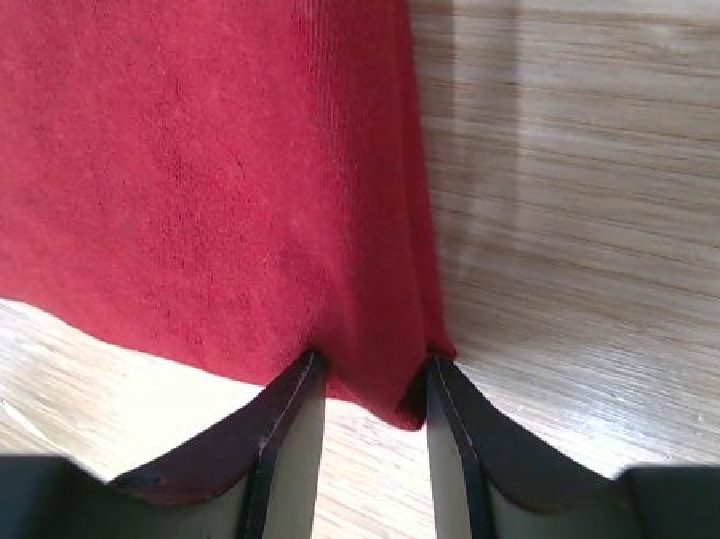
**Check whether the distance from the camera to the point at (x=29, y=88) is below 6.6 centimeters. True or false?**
False.

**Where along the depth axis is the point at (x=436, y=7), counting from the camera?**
11.4 centimeters.

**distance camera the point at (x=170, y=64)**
12.7 centimeters.

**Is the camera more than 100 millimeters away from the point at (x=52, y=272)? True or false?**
True.

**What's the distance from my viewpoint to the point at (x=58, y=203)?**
16.9 centimeters.

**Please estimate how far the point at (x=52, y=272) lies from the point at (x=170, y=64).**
8.9 centimeters.

